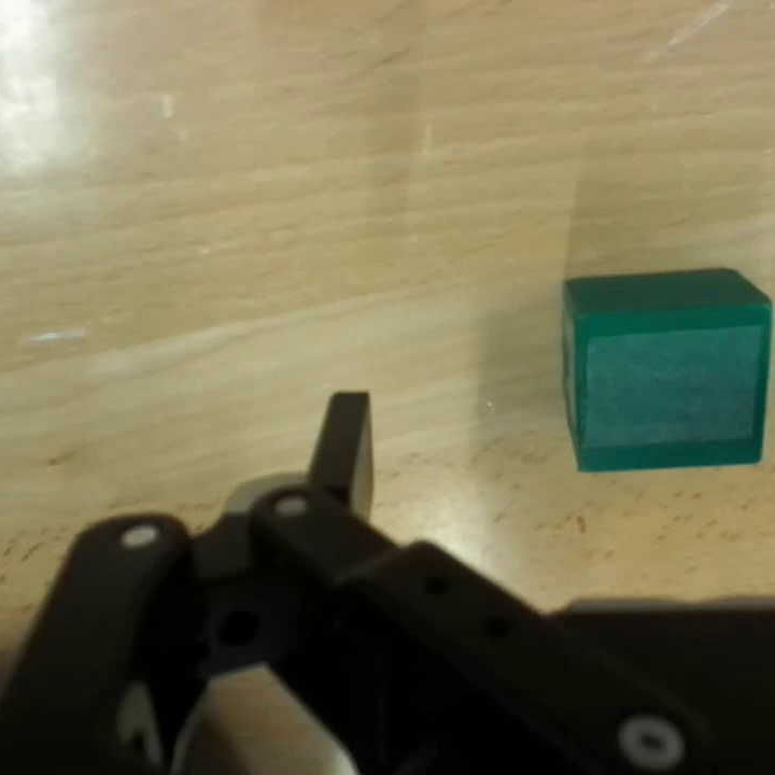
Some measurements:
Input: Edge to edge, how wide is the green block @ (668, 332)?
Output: 1.5 inches
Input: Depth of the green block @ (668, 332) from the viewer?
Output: 5.8 inches
